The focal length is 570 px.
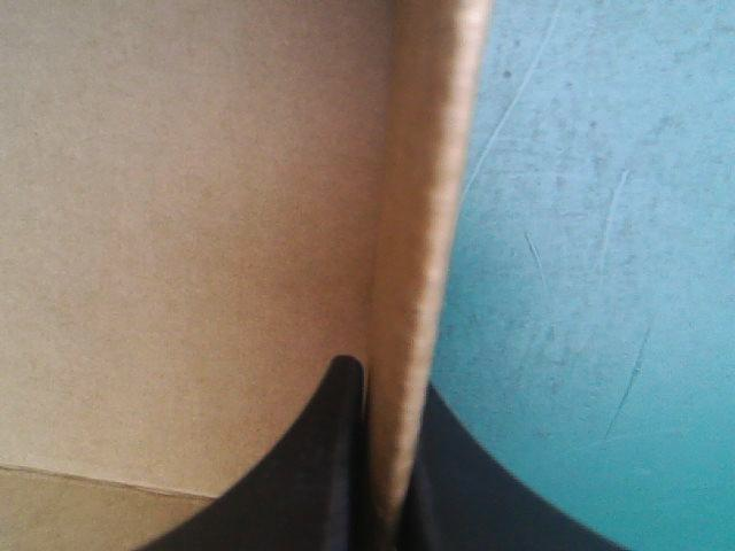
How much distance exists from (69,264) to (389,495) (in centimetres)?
15.1

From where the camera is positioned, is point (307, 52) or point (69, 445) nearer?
point (307, 52)

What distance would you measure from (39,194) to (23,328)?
0.157 feet

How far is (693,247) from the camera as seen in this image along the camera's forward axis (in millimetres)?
184

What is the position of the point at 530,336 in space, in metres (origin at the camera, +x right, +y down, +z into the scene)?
(0.055, 0.030, 0.191)

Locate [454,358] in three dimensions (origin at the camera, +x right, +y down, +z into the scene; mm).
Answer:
(30, 38, 194)

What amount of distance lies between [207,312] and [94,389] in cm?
5.1

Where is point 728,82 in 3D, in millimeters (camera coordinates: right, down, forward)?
(111, -51, 176)

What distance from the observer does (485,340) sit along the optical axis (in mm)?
192

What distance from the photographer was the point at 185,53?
0.587ft

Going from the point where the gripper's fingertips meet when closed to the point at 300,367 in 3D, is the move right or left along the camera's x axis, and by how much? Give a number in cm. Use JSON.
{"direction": "left", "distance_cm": 2.4}

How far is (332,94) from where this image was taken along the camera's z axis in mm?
178

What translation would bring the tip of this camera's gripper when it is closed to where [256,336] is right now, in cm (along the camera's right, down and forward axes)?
(-3.9, -0.2, 7.0)

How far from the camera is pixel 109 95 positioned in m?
0.18

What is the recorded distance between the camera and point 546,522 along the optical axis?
0.213 ft

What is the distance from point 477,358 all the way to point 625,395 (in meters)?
0.05

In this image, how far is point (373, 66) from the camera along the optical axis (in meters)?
0.18

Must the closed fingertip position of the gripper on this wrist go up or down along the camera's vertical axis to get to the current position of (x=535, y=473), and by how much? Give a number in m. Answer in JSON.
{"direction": "down", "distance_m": 0.046}

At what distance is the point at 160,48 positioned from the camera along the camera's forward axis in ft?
0.59

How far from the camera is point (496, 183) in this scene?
184mm

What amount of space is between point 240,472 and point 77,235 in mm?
99

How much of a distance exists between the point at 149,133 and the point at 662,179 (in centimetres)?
16.4

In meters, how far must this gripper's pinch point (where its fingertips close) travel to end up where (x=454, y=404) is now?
0.08
